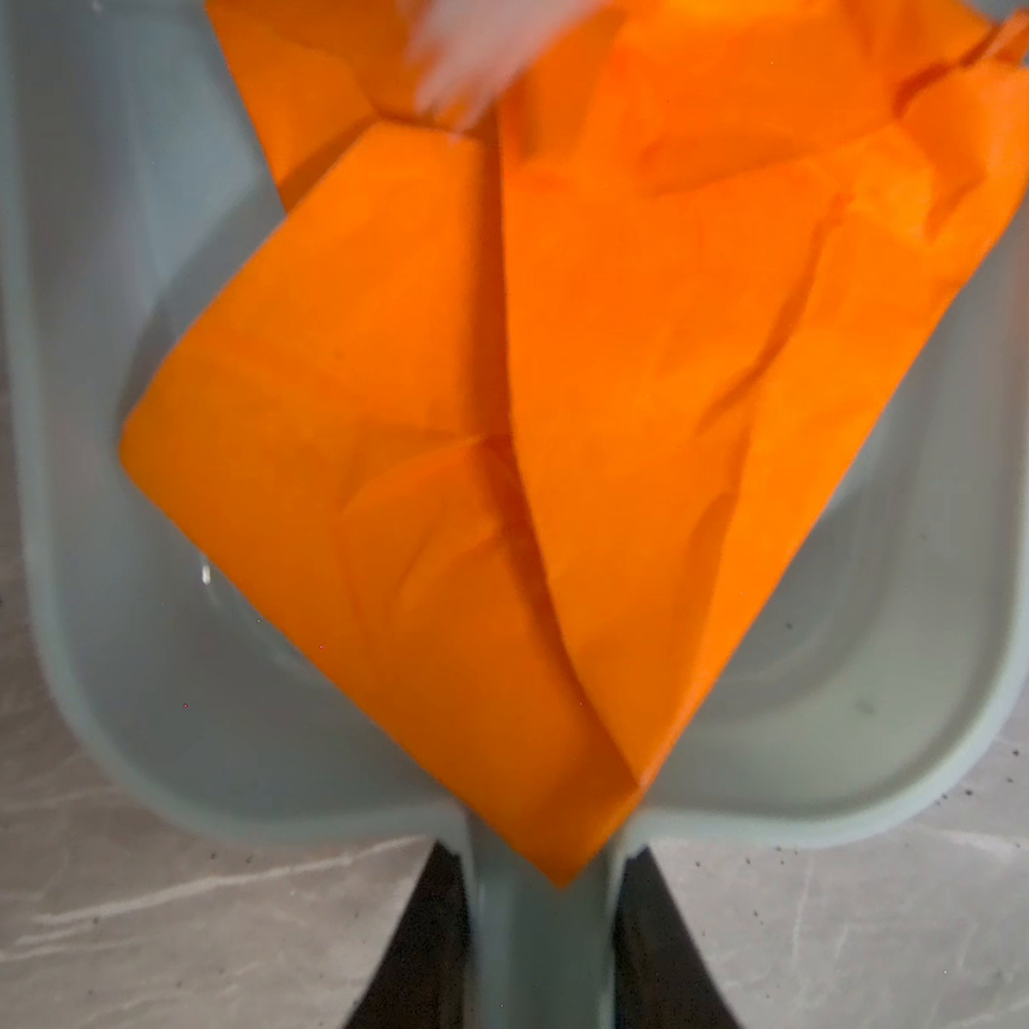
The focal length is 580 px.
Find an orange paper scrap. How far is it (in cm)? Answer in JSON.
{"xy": [500, 430], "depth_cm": 7.2}
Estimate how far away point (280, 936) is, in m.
0.115
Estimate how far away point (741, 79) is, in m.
0.065
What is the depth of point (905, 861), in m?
0.128
